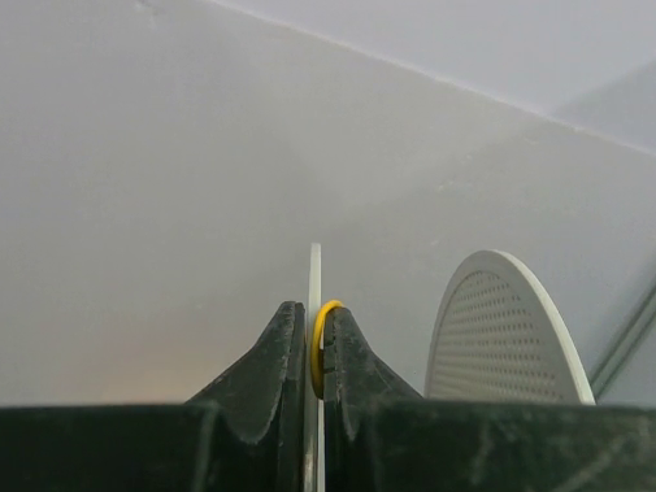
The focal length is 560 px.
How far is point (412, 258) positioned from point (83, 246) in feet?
1.35

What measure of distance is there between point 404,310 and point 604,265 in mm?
330

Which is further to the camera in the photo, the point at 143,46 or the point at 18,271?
the point at 18,271

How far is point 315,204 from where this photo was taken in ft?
2.24

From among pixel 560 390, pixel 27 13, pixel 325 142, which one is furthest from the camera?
pixel 325 142

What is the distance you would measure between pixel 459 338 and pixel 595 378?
0.90 metres

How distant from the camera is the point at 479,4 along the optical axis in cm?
62.3

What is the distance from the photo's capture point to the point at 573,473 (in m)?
0.03

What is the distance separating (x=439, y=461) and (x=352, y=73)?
62.3 cm

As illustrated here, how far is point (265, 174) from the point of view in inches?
25.49

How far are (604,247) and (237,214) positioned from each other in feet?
1.83

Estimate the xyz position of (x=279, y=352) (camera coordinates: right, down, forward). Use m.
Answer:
(-0.009, 0.020, 0.105)

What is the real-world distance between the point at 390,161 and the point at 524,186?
20.1cm

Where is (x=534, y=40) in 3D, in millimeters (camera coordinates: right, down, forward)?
(242, -240, 660)

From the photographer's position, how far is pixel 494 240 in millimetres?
784

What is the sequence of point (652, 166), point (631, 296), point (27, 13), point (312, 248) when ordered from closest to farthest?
point (27, 13), point (312, 248), point (652, 166), point (631, 296)

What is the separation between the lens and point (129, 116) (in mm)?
575

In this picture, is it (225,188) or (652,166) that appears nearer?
(225,188)

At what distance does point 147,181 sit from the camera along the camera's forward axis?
24.12 inches

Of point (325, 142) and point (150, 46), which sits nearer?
point (150, 46)

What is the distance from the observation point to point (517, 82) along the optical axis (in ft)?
2.23

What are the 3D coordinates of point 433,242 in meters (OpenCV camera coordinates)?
(0.141, -0.005, 0.758)

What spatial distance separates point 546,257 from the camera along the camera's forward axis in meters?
0.83
